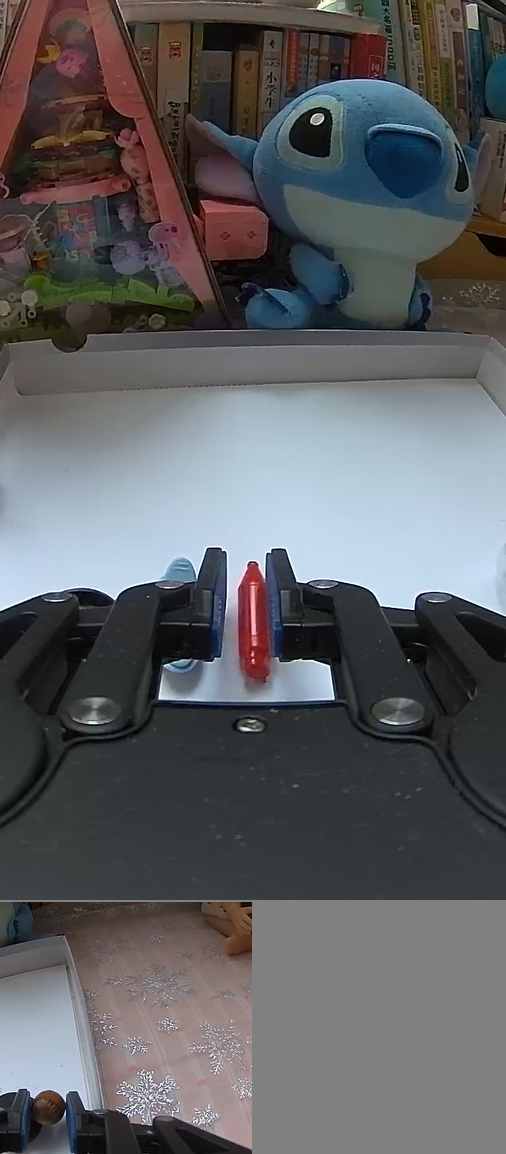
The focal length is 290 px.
3D distance between the spot at pixel (x=105, y=993) and the brown bead seen at (x=48, y=1105):
146mm
the brown bead seen at (x=48, y=1105) depth from viewpoint:
131mm
depth margin the spot at pixel (x=119, y=969) over the spot at pixel (x=106, y=1025):
51mm
viewer distance to the spot at pixel (x=215, y=1145):
78mm
distance between the spot at pixel (x=112, y=1146) and the spot at pixel (x=215, y=1145):
30mm
